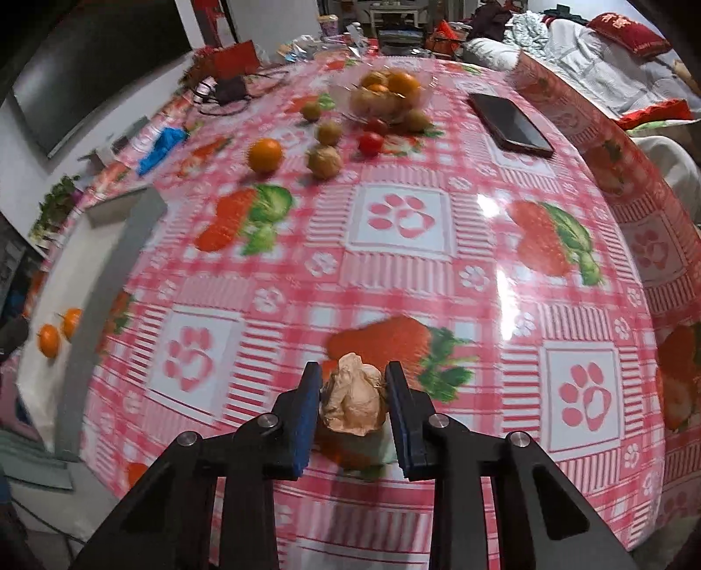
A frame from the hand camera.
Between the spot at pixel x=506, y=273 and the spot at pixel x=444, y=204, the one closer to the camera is the spot at pixel x=506, y=273.
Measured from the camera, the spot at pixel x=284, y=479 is 6.1cm away.
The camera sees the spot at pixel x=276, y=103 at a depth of 32.7cm.
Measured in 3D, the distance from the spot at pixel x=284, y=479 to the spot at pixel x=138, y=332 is 18.4cm.
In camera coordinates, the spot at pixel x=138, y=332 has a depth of 16.3cm.
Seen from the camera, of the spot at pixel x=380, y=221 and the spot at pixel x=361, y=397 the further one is the spot at pixel x=380, y=221.
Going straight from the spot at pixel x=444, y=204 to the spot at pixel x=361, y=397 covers 15.4cm.
